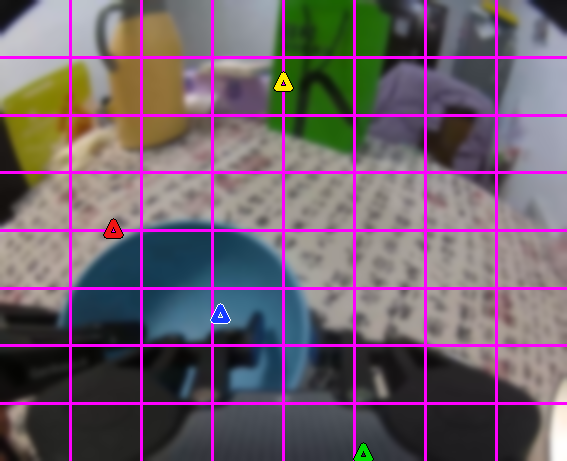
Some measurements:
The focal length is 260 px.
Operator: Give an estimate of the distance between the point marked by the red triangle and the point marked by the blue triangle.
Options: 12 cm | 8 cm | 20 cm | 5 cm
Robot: 20 cm
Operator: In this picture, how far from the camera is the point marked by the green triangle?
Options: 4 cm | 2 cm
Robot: 4 cm
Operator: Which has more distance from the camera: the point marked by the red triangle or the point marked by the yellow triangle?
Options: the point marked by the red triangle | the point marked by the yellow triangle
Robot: the point marked by the yellow triangle
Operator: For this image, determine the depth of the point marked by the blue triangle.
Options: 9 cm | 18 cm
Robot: 18 cm
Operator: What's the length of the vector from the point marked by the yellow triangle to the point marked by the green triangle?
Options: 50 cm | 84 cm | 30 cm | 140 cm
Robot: 50 cm
